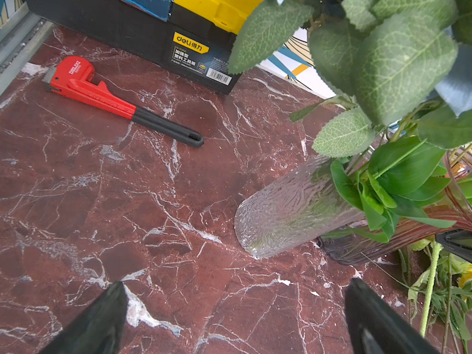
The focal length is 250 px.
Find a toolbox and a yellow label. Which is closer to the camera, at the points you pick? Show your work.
Toolbox: at (98, 3), depth ≈ 34.2 cm
Yellow label: at (190, 43), depth ≈ 37.9 cm
Comparison: 34.2 < 37.9
Closer to the camera: toolbox
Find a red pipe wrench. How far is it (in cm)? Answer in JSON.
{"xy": [90, 90], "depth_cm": 34.2}
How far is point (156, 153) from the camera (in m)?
0.359
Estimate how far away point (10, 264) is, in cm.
24.2
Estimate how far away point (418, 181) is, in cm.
19.2
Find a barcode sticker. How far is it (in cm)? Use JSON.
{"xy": [219, 75], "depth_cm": 42.5}
